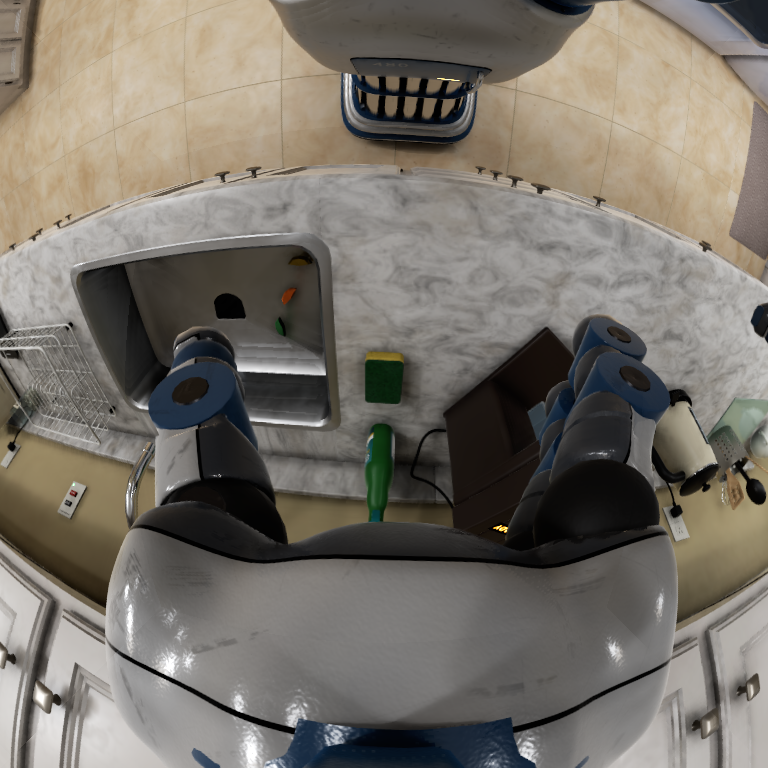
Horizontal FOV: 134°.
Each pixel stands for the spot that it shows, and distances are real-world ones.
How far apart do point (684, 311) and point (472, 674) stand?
757mm

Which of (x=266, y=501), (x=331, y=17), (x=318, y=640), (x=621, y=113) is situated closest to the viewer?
(x=318, y=640)

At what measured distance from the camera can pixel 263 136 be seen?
39.85 inches

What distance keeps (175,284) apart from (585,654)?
89.6 cm

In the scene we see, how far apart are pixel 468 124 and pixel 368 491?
114.9cm

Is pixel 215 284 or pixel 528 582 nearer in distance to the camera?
pixel 528 582

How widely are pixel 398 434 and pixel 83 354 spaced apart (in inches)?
31.46

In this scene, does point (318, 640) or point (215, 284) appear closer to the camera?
point (318, 640)

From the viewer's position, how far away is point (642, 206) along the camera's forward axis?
3.463ft

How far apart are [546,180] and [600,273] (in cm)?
97.9

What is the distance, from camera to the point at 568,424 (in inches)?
2.63

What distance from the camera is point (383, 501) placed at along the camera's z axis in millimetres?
579

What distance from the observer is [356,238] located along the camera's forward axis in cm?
44.0

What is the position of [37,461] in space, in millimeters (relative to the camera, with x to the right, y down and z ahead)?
(-1197, 268, 660)

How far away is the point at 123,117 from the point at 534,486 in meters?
1.969

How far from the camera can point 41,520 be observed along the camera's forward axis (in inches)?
20.48

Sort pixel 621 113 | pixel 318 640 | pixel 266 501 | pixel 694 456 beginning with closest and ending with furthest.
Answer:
pixel 318 640, pixel 266 501, pixel 694 456, pixel 621 113

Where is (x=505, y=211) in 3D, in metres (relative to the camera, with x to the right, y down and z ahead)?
(0.171, -0.242, 0.398)

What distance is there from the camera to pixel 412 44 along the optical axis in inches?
8.82

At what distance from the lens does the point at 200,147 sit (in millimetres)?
1013

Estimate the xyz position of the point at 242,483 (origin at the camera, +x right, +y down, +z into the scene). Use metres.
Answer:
(-0.030, 0.021, 0.063)

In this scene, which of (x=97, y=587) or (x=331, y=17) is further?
(x=97, y=587)

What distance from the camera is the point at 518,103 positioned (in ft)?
2.882
